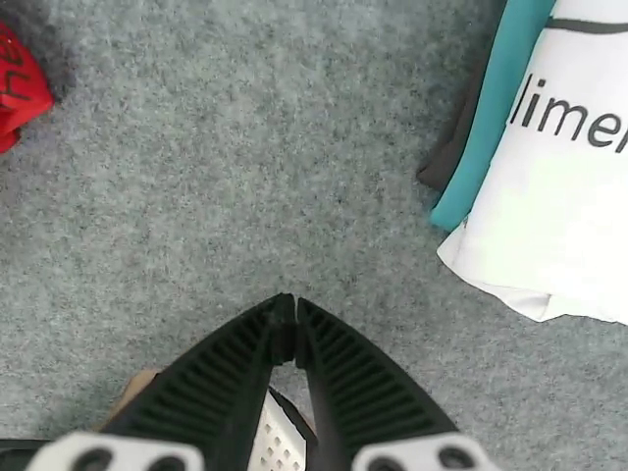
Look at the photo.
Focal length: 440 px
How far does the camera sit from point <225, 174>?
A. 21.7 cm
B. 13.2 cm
A. 21.7 cm
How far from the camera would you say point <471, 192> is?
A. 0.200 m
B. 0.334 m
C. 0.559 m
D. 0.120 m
A. 0.200 m
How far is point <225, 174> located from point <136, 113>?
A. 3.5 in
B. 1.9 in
B. 1.9 in
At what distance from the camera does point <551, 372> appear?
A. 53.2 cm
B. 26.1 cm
B. 26.1 cm
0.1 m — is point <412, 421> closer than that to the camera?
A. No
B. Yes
B. Yes
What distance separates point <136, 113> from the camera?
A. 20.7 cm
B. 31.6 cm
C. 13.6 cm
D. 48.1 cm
A. 20.7 cm
